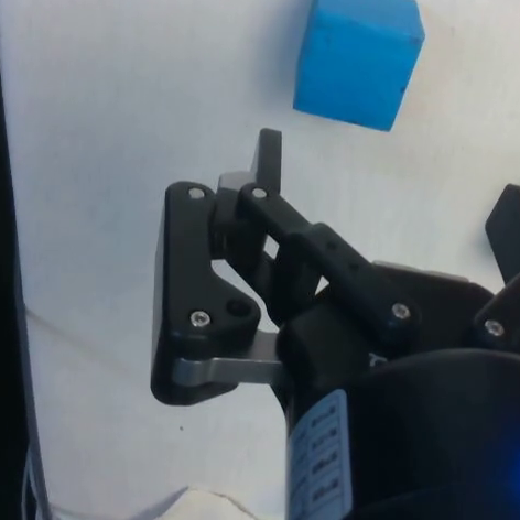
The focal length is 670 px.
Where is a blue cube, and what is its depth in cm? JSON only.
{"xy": [365, 35], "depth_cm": 30.0}
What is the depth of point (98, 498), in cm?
64.3
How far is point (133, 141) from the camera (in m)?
0.394
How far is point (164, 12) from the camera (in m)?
0.346
